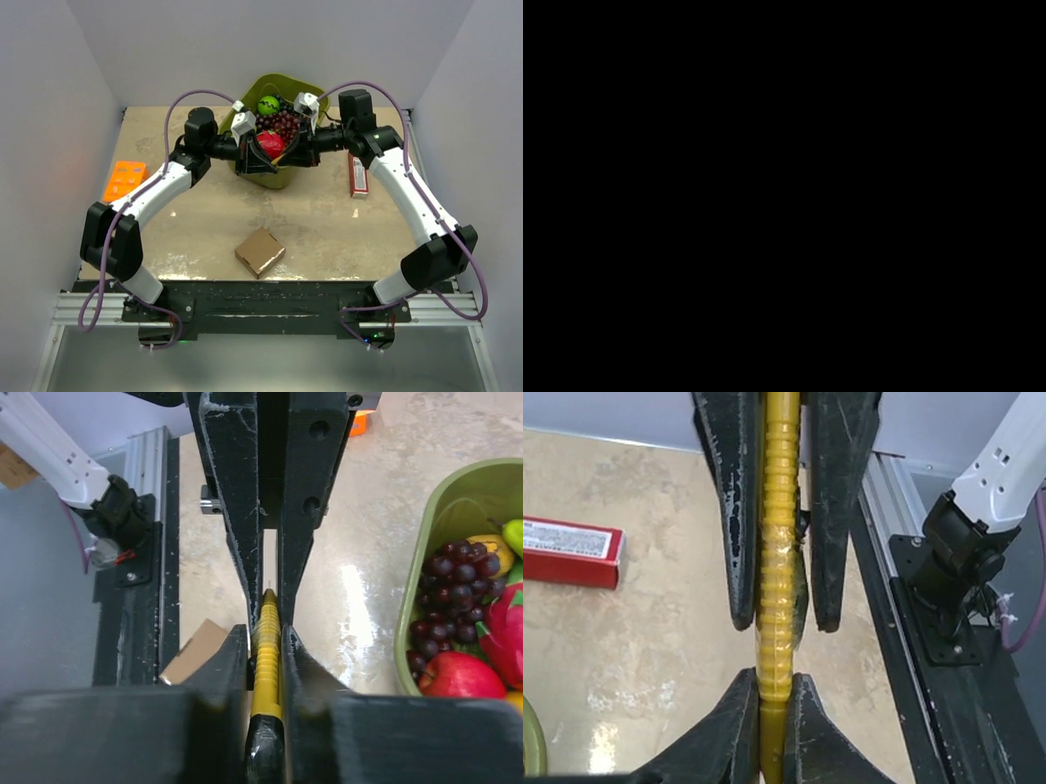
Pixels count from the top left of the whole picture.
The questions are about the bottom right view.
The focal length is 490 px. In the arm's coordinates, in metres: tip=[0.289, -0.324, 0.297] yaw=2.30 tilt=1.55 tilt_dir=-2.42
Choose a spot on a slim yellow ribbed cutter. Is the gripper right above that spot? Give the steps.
Slim yellow ribbed cutter: pixel (777, 548)
Where the gripper would land: (776, 681)
Gap right in the picture ≈ -0.008 m
Gap up in the picture ≈ 0.007 m
Picture right, in the arm's axes = (cos(yaw), sin(yaw)) = (cos(2.30), sin(2.30)) = (-0.666, 0.746)
Picture up, in the arm's axes = (-sin(yaw), cos(yaw)) = (-0.746, -0.666)
Move = gap right × picture right + gap up × picture up = -0.008 × (-0.666, 0.746) + 0.007 × (-0.746, -0.666) = (0.000, -0.011) m
New position = tip + move = (0.289, -0.324) + (0.000, -0.011) = (0.289, -0.335) m
Distance to move = √(0.000² + (-0.011)²) = 0.011 m
Lined up (within 0.02 m)? 0.011 < 0.02, so yes
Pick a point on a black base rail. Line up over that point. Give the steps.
Black base rail: pixel (946, 672)
Where the gripper would land: (776, 681)
Gap right in the picture ≈ 0.234 m
Gap up in the picture ≈ 0.209 m
Picture right, in the arm's axes = (cos(yaw), sin(yaw)) = (cos(2.30), sin(2.30)) = (-0.666, 0.746)
Picture up, in the arm's axes = (-sin(yaw), cos(yaw)) = (-0.746, -0.666)
Move = gap right × picture right + gap up × picture up = 0.234 × (-0.666, 0.746) + 0.209 × (-0.746, -0.666) = (-0.312, 0.035) m
New position = tip + move = (0.289, -0.324) + (-0.312, 0.035) = (-0.023, -0.289) m
Distance to move = √((-0.312)² + 0.035²) = 0.314 m
Lined up to begin with (within 0.02 m)? 0.314 ≥ 0.02, so no
